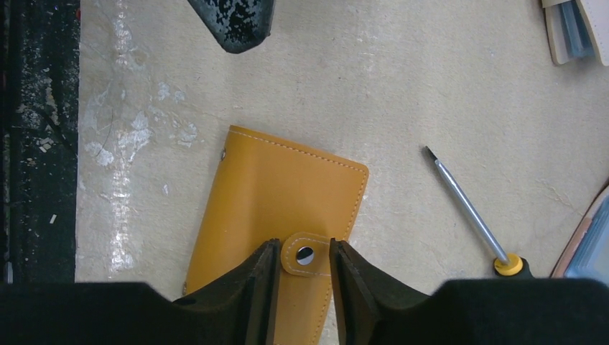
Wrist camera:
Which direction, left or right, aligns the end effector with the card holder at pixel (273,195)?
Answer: Going by the photo, left.
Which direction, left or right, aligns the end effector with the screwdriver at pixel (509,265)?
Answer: Going by the photo, right.
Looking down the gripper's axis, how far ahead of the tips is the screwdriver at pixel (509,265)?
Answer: The screwdriver at pixel (509,265) is 1.7 cm ahead.
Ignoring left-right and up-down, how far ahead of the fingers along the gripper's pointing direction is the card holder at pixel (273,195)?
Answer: 1.5 cm more.
